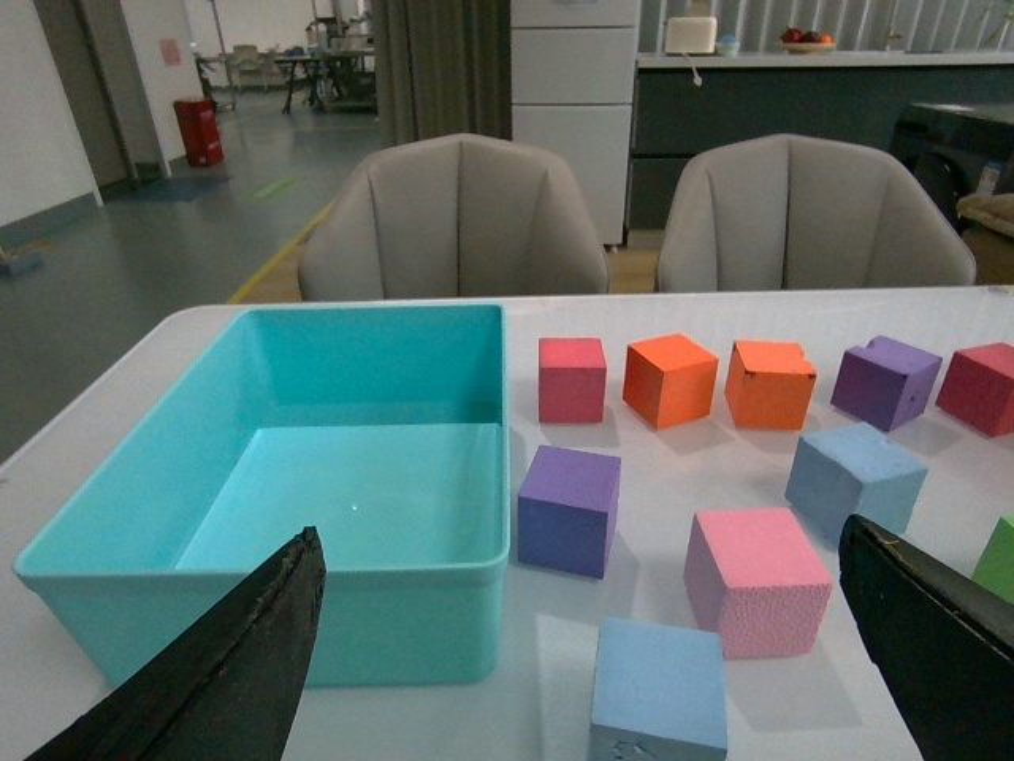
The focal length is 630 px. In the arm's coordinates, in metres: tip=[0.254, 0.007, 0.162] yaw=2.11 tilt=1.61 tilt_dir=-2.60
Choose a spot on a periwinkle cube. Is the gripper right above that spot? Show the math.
Periwinkle cube: at (658, 696)
Spot straight below the gripper: below the picture
Offset right in the picture ≈ 0.065 m
Offset up in the picture ≈ 0.105 m
Picture right, in the arm's axes = (cos(yaw), sin(yaw)) = (cos(2.11), sin(2.11)) = (-0.513, 0.858)
Picture up, in the arm's axes = (-sin(yaw), cos(yaw)) = (-0.858, -0.513)
Move = offset right × picture right + offset up × picture up = 0.065 × (-0.513, 0.858) + 0.105 × (-0.858, -0.513) = (-0.123, 0.002) m
Target = tip + move = (0.254, 0.007) + (-0.123, 0.002) = (0.131, 0.009) m
Length of the move = √((-0.123)² + 0.002²) = 0.123 m
Lined up (within 0.02 m)? 0.123 ≥ 0.02, so no
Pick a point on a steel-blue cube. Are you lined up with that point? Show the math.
Steel-blue cube: at (856, 481)
Spot straight below the gripper: below the picture
Offset right in the picture ≈ 0.228 m
Offset up in the picture ≈ 0.258 m
Picture right, in the arm's axes = (cos(yaw), sin(yaw)) = (cos(2.11), sin(2.11)) = (-0.513, 0.858)
Picture up, in the arm's axes = (-sin(yaw), cos(yaw)) = (-0.858, -0.513)
Move = offset right × picture right + offset up × picture up = 0.228 × (-0.513, 0.858) + 0.258 × (-0.858, -0.513) = (-0.338, 0.063) m
Target = tip + move = (0.254, 0.007) + (-0.338, 0.063) = (-0.084, 0.070) m
Length of the move = √((-0.338)² + 0.063²) = 0.344 m
Lined up (within 0.02 m)? 0.344 ≥ 0.02, so no
